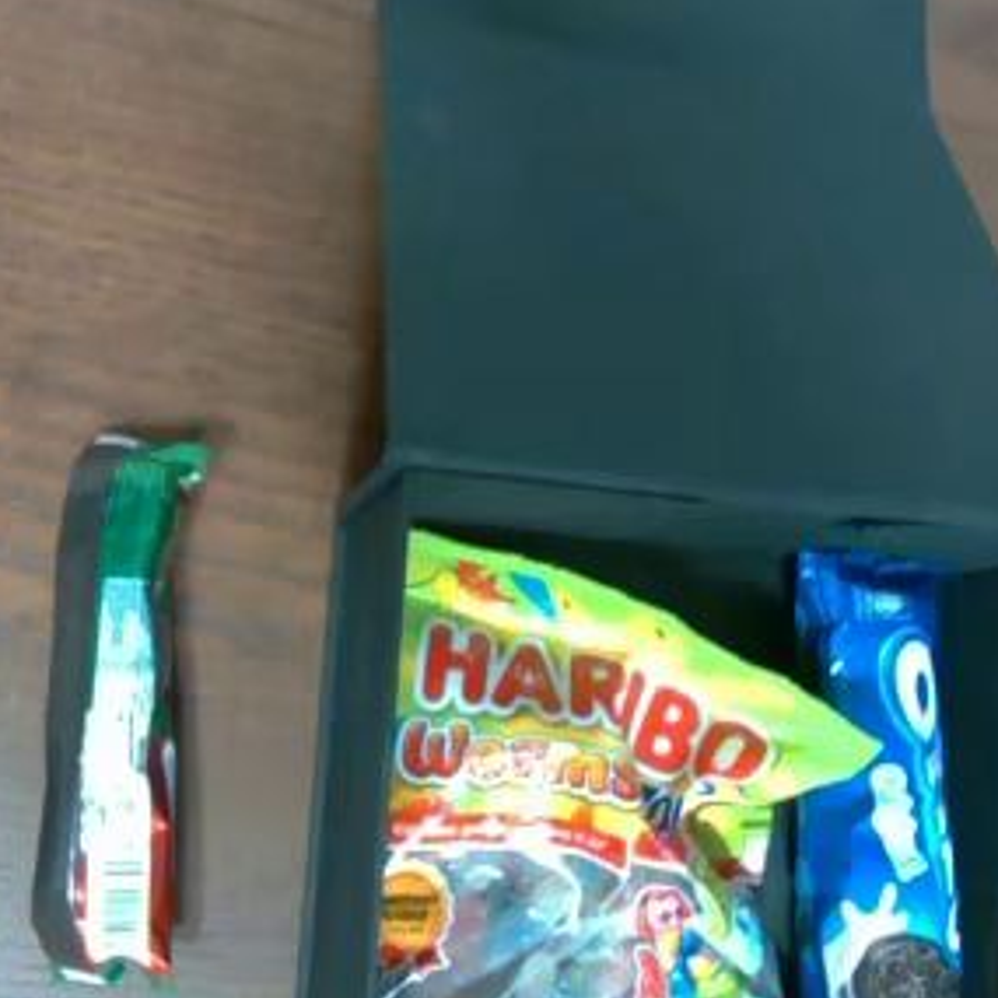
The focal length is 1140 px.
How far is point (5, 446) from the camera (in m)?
0.310
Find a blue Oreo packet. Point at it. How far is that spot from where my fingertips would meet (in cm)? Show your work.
Where the fingertips would meet: at (456, 886), depth: about 9.5 cm
Blue Oreo packet: at (873, 873), depth: about 31.3 cm
Forward = object depth - fingertip depth = 31.3 - 9.5 = 21.8 cm
Right of the fingertips: about 11.3 cm
Down from the fingertips: about 7.4 cm
Total distance = sqrt(forward^2 + right^2 + down^2) = sqrt(21.8^2 + 11.3^2 + 7.4^2) = 25.6 cm
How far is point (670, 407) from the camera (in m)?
0.282
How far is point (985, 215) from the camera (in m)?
0.407
